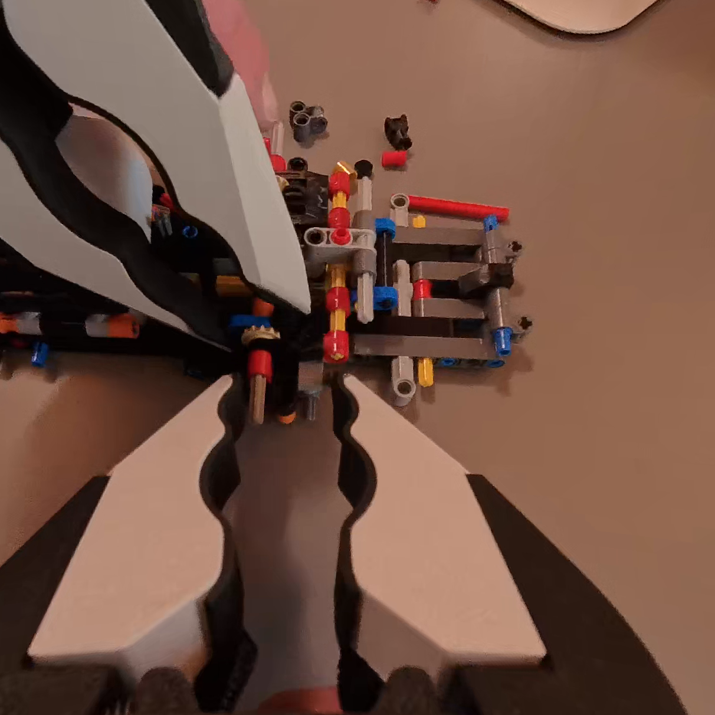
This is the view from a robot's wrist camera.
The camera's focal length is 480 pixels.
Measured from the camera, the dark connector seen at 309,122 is 21.9 cm away.
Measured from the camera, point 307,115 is 22.1 cm away.
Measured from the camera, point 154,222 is 15.5 cm away.
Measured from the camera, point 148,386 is 16.3 cm away.
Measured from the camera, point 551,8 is 27.6 cm away.
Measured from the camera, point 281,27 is 25.9 cm away.
